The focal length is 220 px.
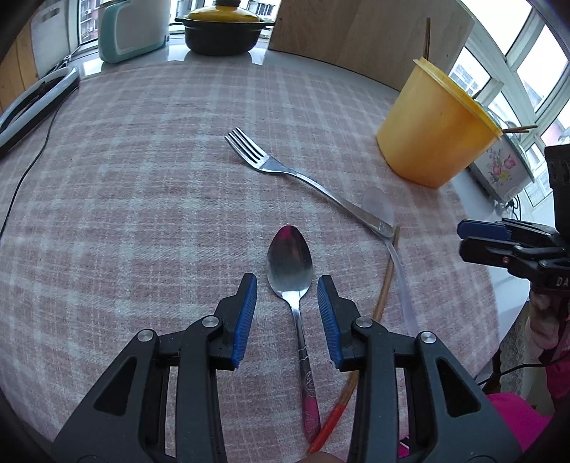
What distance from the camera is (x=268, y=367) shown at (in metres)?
0.119

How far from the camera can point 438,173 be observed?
0.764ft

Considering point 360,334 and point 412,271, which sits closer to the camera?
point 360,334

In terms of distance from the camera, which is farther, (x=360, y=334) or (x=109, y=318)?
(x=109, y=318)

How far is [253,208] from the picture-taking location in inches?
6.73

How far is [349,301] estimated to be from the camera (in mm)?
91

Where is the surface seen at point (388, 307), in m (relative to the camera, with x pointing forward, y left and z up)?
(0.161, -0.087, -0.069)

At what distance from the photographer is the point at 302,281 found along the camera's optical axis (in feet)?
0.478

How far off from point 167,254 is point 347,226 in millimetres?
147

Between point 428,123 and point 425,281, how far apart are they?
6.61 inches

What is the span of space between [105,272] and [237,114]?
206 millimetres

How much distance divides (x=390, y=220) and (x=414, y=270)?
0.057 m

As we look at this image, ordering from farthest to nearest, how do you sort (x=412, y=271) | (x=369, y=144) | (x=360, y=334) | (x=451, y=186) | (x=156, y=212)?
(x=451, y=186) > (x=369, y=144) > (x=412, y=271) > (x=156, y=212) > (x=360, y=334)

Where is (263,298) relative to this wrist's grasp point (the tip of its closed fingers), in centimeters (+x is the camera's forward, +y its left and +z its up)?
(1.0, 1.4, -1.4)

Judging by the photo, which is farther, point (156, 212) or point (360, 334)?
point (156, 212)

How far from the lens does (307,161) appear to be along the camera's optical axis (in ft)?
0.700

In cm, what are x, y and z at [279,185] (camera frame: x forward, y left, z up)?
(18.9, 0.5, 3.5)

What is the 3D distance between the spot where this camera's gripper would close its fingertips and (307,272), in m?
0.023

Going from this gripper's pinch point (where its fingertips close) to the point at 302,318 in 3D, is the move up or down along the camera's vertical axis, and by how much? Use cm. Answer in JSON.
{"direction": "down", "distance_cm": 2.9}

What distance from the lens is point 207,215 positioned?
15.7 centimetres

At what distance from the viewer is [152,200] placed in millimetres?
149

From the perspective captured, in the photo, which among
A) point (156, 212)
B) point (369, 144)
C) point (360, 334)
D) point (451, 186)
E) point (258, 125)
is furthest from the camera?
point (451, 186)

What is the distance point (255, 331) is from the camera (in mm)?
129

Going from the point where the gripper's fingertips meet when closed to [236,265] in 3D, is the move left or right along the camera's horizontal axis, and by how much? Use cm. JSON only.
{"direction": "left", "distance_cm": 3.3}

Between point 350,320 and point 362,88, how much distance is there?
46.7cm

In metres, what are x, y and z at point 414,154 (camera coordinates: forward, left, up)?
(0.218, -0.152, 0.084)

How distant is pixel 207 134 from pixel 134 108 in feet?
0.379
